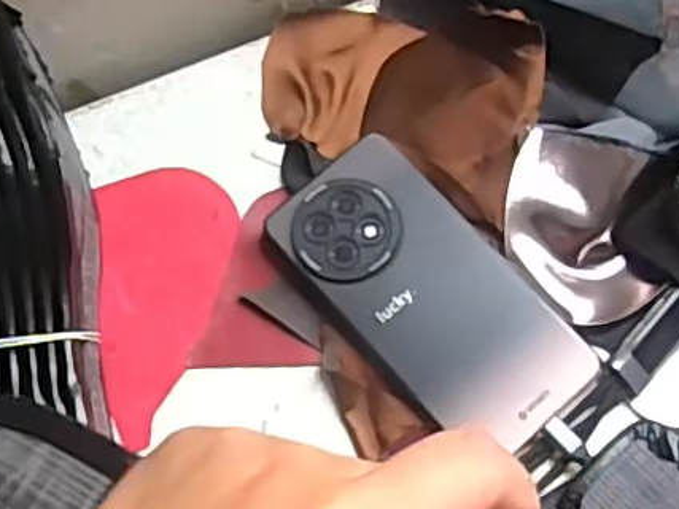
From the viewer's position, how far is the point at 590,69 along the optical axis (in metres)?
0.452

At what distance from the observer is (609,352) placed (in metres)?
0.425

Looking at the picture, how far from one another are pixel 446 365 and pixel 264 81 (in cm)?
18.5

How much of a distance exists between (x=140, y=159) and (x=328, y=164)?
10.2 centimetres

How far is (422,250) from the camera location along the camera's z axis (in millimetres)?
433

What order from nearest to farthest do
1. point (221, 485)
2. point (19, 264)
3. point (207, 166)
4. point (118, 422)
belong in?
point (221, 485), point (19, 264), point (118, 422), point (207, 166)

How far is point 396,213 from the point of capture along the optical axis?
438 mm

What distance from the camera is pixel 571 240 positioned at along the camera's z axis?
44.1cm

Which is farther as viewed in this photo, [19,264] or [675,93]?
[675,93]

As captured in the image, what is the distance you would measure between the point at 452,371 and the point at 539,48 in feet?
0.550

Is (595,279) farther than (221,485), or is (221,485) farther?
(595,279)

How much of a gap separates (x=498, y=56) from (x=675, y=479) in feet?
0.729

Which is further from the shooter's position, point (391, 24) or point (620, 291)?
point (391, 24)

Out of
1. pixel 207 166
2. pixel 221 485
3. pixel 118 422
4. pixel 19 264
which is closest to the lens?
pixel 221 485

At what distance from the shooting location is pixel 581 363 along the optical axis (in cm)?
41.7

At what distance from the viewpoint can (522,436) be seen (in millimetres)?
409

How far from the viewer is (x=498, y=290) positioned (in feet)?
1.401

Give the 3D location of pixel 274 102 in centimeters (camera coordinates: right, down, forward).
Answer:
(-3.5, -8.1, 48.4)

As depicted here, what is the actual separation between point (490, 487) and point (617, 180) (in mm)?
258

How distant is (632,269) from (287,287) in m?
0.174

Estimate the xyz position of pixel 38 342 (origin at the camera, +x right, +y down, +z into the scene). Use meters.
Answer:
(-0.129, 0.038, 0.393)

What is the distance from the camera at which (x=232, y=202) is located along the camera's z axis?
18.45 inches

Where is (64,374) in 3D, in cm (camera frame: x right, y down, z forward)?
(-11.7, 5.1, 38.8)
